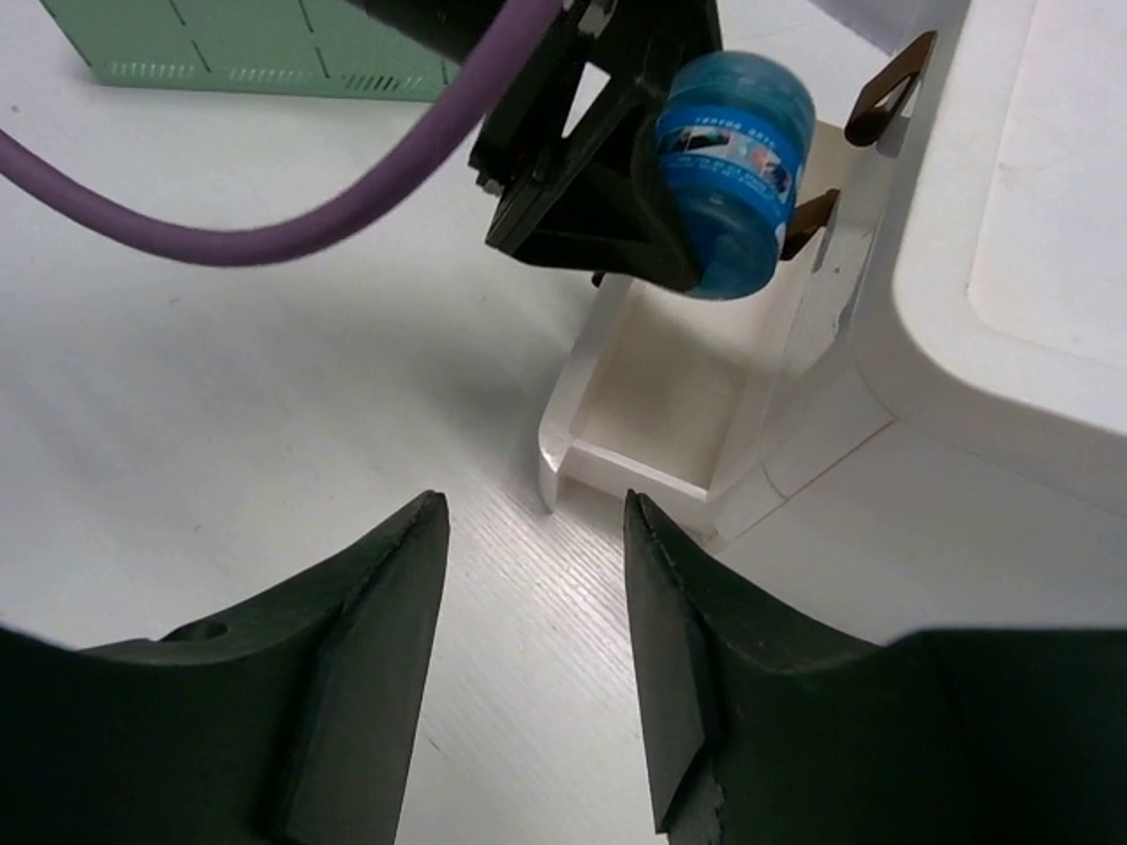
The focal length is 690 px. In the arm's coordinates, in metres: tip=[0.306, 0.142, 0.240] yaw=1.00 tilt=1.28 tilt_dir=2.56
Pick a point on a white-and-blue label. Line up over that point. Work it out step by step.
White-and-blue label: pixel (717, 148)
Spot straight below the gripper: (533, 631)
Gap right in the picture: about 0.059 m
Gap up in the picture: about 0.135 m
Picture right, in the arm's axes = (cos(yaw), sin(yaw)) = (cos(1.00), sin(1.00)) = (0.540, 0.841)
Picture up, in the arm's axes = (-sin(yaw), cos(yaw)) = (-0.841, 0.540)
Move = gap right * picture right + gap up * picture up = 0.059 * (0.540, 0.841) + 0.135 * (-0.841, 0.540) = (-0.082, 0.123) m
New position = tip + move = (0.306, 0.142) + (-0.082, 0.123) = (0.224, 0.265) m
Distance to move = sqrt((-0.082)^2 + 0.123^2) = 0.148 m
Lined up before the move (within 0.02 m)? 0.148 >= 0.02, so no
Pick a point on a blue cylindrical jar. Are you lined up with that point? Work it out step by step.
Blue cylindrical jar: pixel (736, 118)
Spot straight below the gripper: (533, 631)
Gap right in the picture: about 0.065 m
Gap up in the picture: about 0.145 m
Picture right, in the arm's axes = (cos(yaw), sin(yaw)) = (cos(1.00), sin(1.00)) = (0.540, 0.841)
Picture up, in the arm's axes = (-sin(yaw), cos(yaw)) = (-0.841, 0.540)
Move = gap right * picture right + gap up * picture up = 0.065 * (0.540, 0.841) + 0.145 * (-0.841, 0.540) = (-0.087, 0.133) m
New position = tip + move = (0.306, 0.142) + (-0.087, 0.133) = (0.219, 0.275) m
Distance to move = sqrt((-0.087)^2 + 0.133^2) = 0.159 m
Lined up (within 0.02 m)? 0.159 >= 0.02, so no
